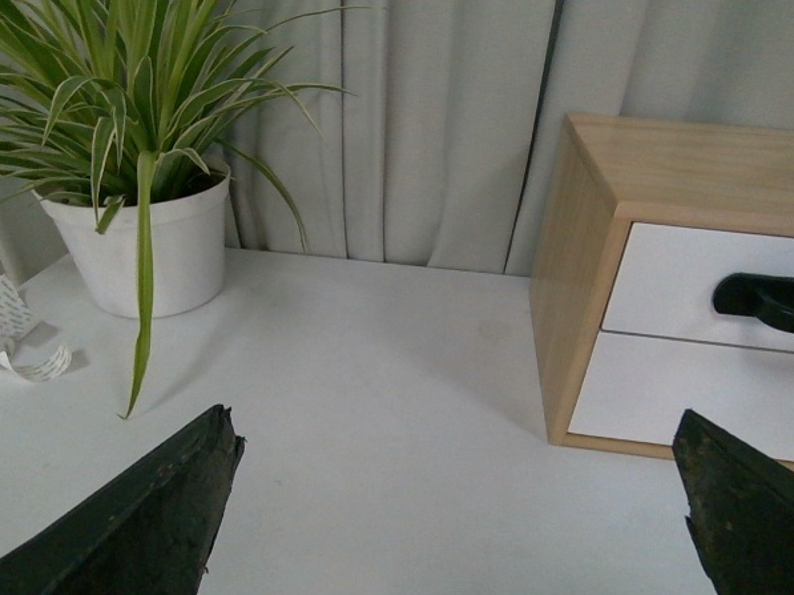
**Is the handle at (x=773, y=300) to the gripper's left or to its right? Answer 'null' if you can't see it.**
Right.

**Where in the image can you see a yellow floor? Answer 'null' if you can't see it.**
null

